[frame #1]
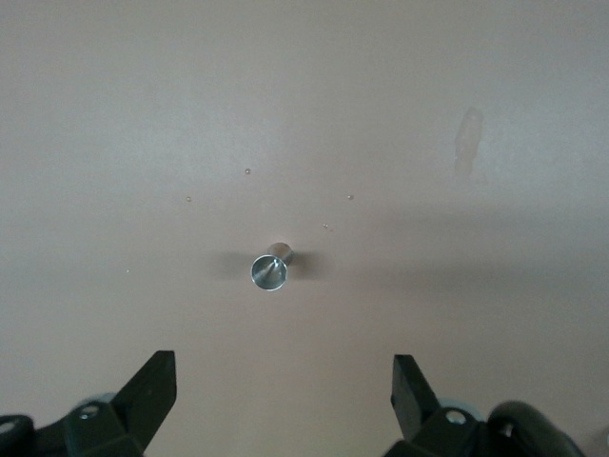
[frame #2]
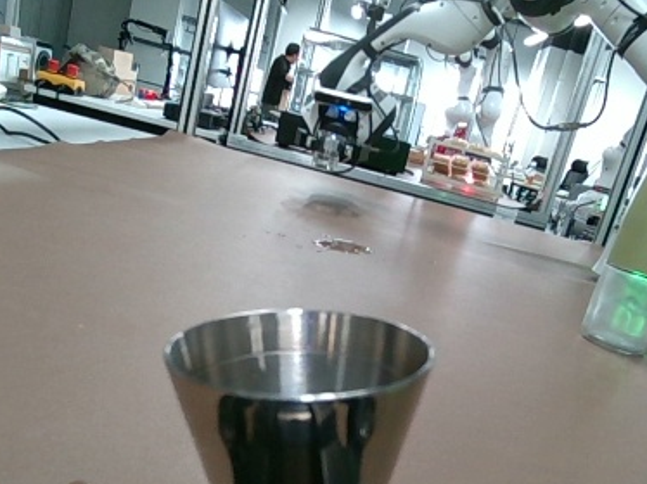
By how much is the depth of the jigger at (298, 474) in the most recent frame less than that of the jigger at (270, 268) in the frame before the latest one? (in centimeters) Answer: 38.0 cm
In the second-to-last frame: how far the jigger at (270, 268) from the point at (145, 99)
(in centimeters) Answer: 33.5 cm
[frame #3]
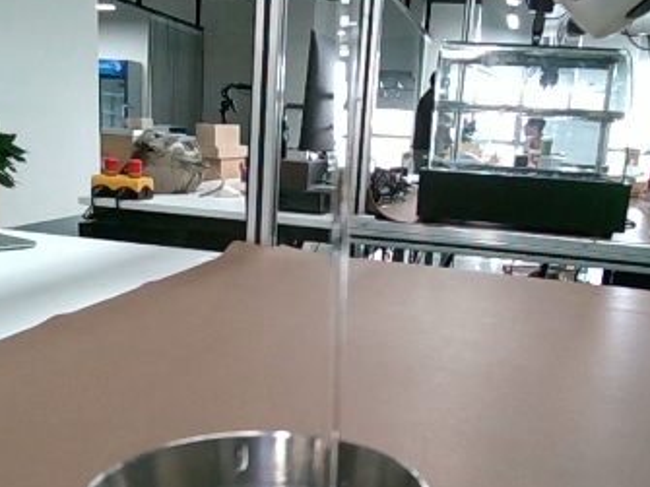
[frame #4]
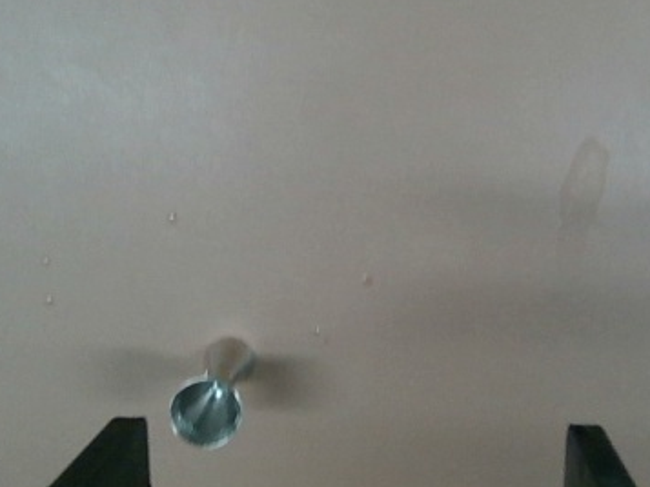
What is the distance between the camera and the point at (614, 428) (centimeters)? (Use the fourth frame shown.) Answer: 61.4 cm
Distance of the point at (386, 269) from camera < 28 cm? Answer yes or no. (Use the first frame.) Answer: No
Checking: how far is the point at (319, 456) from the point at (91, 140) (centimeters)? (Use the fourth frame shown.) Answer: 32.2 cm
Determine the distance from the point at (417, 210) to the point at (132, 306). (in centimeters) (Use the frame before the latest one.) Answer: 104.9 cm
